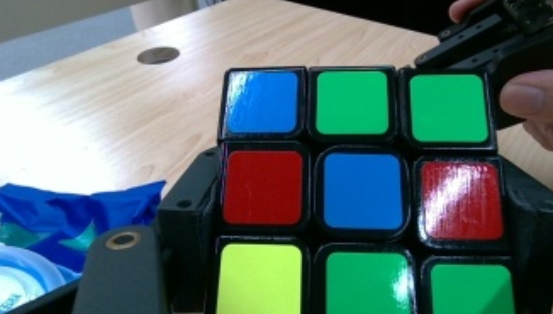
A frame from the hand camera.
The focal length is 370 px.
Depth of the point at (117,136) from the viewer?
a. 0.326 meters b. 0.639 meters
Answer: a
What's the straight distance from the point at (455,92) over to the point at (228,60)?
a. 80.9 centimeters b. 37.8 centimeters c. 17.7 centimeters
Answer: b
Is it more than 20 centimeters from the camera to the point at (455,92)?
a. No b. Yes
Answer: a
